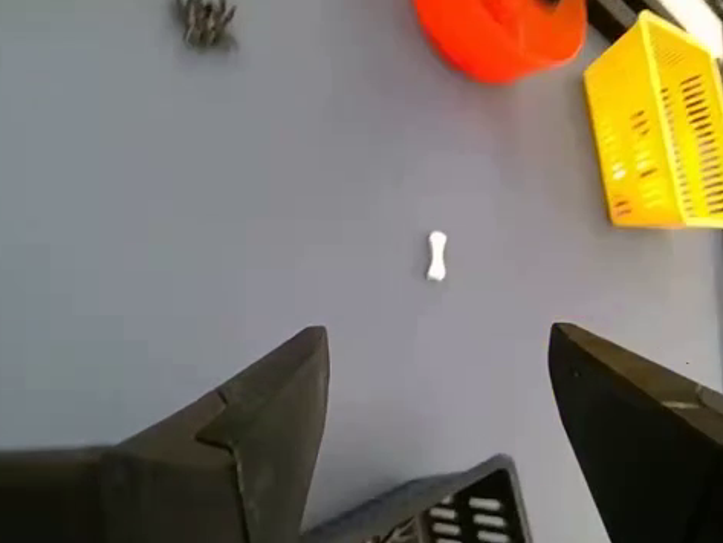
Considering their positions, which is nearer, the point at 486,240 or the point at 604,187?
the point at 486,240

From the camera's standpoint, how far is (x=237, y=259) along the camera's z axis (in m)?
0.206

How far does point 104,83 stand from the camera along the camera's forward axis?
0.193 meters

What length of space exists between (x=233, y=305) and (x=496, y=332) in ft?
0.481

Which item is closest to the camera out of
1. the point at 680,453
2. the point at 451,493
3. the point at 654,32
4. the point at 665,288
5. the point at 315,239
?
the point at 680,453

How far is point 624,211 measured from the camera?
0.347 meters

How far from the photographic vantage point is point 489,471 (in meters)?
0.183

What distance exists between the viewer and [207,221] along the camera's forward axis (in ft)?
0.664

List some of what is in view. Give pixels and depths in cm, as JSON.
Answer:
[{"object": "white bone", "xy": [437, 256], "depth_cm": 25.7}, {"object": "dark spider", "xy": [207, 20], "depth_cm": 21.6}]

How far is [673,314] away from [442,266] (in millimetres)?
247

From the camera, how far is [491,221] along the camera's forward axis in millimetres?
290

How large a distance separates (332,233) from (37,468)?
198mm

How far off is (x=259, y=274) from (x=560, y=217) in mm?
215

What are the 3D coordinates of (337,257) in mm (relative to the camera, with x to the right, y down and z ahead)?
(-11, -6, 230)

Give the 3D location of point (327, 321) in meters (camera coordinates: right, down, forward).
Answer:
(-0.015, 0.022, 0.221)

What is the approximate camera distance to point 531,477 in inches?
10.52

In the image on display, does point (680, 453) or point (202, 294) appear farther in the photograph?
point (202, 294)

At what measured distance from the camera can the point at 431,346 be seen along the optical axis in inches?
9.80
